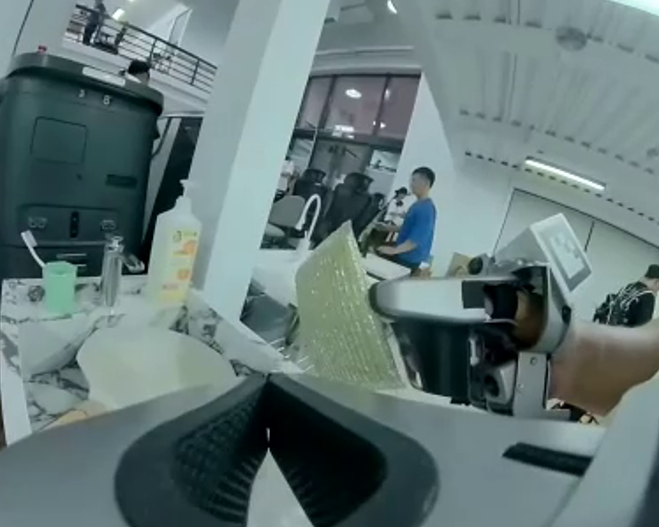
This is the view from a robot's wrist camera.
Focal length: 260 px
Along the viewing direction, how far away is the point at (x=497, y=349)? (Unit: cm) In this image, the depth of the point at (x=497, y=349) is roughly 19.6 cm.
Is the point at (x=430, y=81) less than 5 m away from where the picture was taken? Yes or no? yes
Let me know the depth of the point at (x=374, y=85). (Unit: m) Relative to the camera, the point at (x=374, y=85) sits at a depth of 5.395 m.
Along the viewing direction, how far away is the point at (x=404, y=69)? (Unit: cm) Looking through the camera, the point at (x=404, y=69) is about 494.9 cm away.
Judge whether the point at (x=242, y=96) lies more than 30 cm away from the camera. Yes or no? yes
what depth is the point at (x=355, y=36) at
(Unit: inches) The point at (x=355, y=36) is at a depth of 178.4 in.
